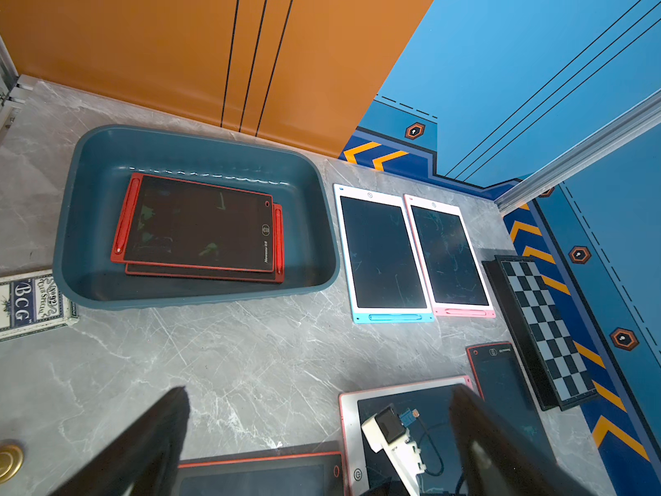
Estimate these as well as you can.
So how far is the point at 449,206 from the point at 343,431? Report lengths in centimeters. Answer: approx. 58 centimeters
Need depth of the point at 445,118 from the camera. Report lengths in centimeters. Answer: approx. 62 centimeters
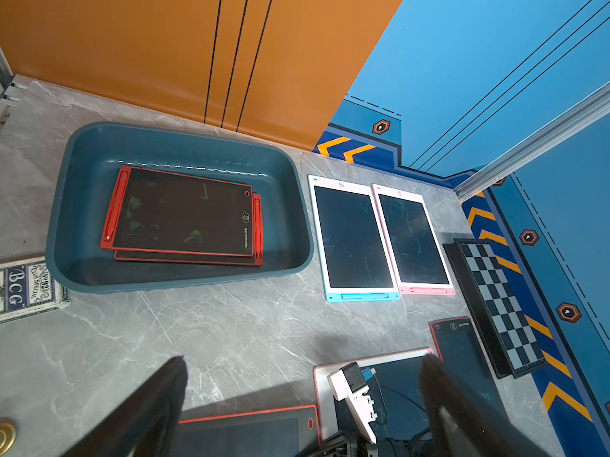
So how far is the point at 168,377 from the point at 199,386? Report lengths in centimeters. Answer: approx. 33 centimeters
Need depth of the point at 168,377 from the camera. Report lengths in centimeters. Answer: approx. 8 centimeters
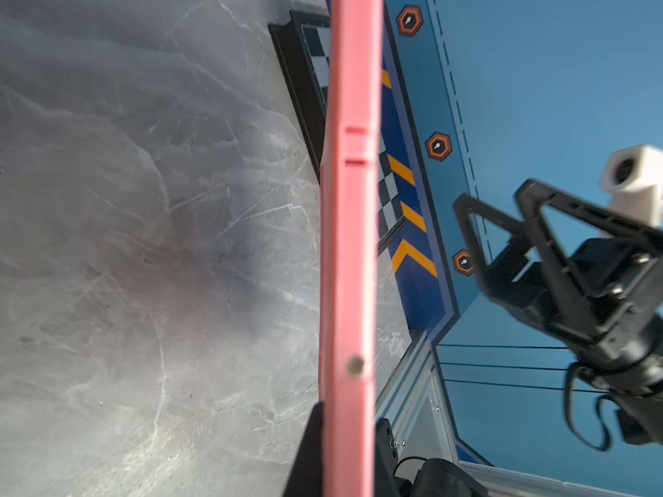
So how far is the point at 228,493 from the point at 391,283? Report lengths in centimeters. Answer: approx. 38 centimeters
Need depth of the point at 590,365 from the camera. Report lengths in centimeters. Answer: approx. 24 centimeters
